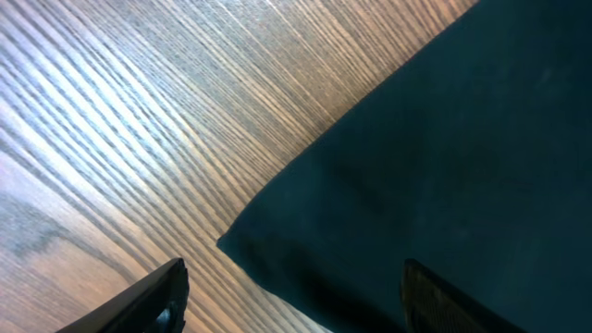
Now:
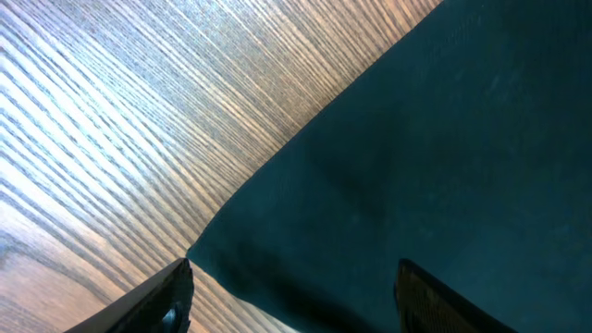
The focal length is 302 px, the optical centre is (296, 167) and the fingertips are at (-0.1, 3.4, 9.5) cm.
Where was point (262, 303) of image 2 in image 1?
[289, 299]
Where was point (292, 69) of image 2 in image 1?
[331, 63]
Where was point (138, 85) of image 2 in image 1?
[178, 77]
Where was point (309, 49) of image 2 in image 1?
[349, 42]
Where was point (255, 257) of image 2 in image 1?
[283, 253]
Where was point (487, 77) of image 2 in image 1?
[535, 71]
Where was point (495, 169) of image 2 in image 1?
[538, 171]
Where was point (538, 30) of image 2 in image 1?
out of view
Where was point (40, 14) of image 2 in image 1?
[89, 8]
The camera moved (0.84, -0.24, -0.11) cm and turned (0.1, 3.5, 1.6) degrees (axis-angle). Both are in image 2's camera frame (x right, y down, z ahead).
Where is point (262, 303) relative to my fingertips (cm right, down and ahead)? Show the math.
In image 1: (289, 299)
Lens distortion: small, but the parallax is too slight for a reliable depth
Depth by eye ≈ 19.1 cm
Right of the camera = (x - centre x) * depth / focal length = (262 - 296) * 19.1 / 302 = -2.2 cm
Down from the camera = (y - centre y) * depth / focal length = (303 - 167) * 19.1 / 302 = 8.6 cm
From the fingertips = (right, down, depth) - fingertips = (-2.2, 8.6, 19.1) - (-0.1, 3.4, 9.5) = (-2.1, 5.2, 9.6) cm
Would closing now pinch that exact spot? no
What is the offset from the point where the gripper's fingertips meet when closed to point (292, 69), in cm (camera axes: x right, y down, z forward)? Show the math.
In image 1: (331, 63)
Lens distortion: small
Without the rotation = (331, 63) rotated by (-0.1, -3.5, -1.6) degrees = (310, 63)
Disparity in x = 310 - 292 = 18 px
Pixels from centre = 310 - 296 = 14 px
Depth = (focal length * move right - pixels from centre * move ahead) / disparity = (302 * 0.84 - 14 * (-0.11)) / 18 = (253.68 - (-1.54)) / 18 = 255.22 / 18 = 14.2 cm
Right of the camera = (x - centre x) * depth / focal length = (292 - 296) * 14.2 / 302 = -0.2 cm
Down from the camera = (y - centre y) * depth / focal length = (69 - 167) * 14.2 / 302 = -4.6 cm
From the fingertips = (right, down, depth) - fingertips = (-0.2, -4.6, 14.2) - (-0.1, 3.4, 9.5) = (-0.1, -8.0, 4.7) cm
Would closing now pinch that exact spot? no
